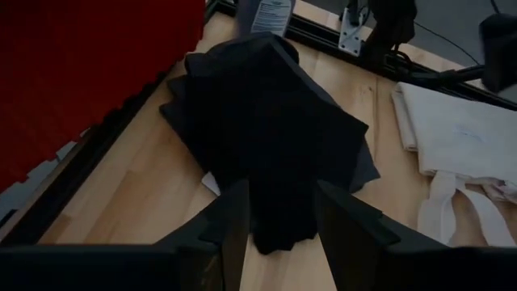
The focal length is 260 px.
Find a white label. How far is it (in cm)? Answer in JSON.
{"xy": [270, 20], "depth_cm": 46.4}
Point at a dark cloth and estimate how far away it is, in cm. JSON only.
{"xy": [266, 133], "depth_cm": 37.2}
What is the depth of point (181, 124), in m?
0.38
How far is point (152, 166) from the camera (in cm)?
35.5
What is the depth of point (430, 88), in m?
0.58
